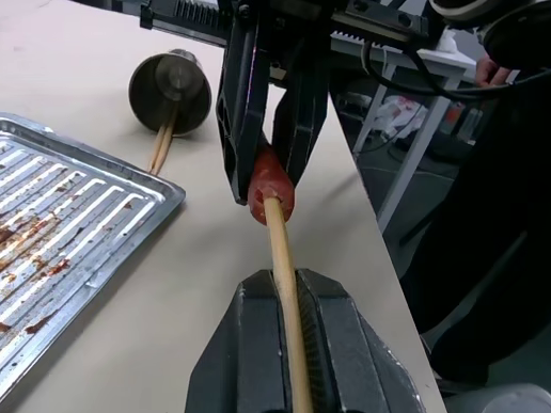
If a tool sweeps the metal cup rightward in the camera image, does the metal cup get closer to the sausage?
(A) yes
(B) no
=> A
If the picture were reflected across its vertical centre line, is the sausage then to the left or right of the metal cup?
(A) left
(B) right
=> A
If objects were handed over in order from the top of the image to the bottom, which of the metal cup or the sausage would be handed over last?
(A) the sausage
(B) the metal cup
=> A
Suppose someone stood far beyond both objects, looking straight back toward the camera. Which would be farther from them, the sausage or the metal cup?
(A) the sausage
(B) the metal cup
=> A
